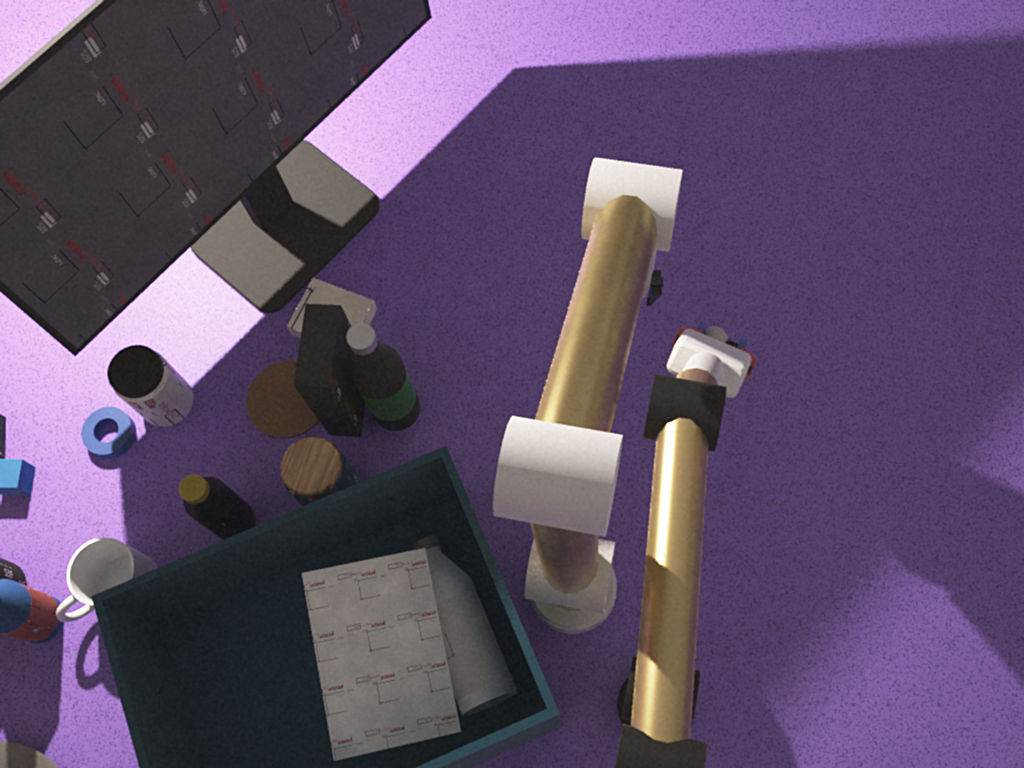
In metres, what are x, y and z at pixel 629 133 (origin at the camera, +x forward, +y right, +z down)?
(1.521, 0.158, -0.337)

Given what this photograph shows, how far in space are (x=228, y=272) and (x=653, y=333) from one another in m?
0.557

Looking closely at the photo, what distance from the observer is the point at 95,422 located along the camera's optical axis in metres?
1.407

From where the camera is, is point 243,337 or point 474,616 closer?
point 474,616

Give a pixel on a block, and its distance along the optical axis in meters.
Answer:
[16, 477], 1.370 meters

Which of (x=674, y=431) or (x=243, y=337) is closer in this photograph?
(x=674, y=431)

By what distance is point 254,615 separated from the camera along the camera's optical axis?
1325 mm

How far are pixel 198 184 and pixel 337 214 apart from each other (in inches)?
9.32

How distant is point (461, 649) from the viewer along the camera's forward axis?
1.230 metres

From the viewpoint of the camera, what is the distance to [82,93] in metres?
1.073

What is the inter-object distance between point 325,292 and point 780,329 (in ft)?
1.884

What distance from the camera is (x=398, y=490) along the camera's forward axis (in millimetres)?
1244

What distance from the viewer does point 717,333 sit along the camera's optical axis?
1286mm

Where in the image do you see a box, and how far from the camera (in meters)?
[329,371], 1.233 meters

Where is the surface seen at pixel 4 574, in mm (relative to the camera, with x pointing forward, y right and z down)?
(1305, -586, 220)

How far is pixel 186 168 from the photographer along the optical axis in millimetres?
1264

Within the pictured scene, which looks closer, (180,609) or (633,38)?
(180,609)

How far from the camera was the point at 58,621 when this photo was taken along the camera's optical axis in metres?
1.328

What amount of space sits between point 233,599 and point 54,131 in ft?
1.862
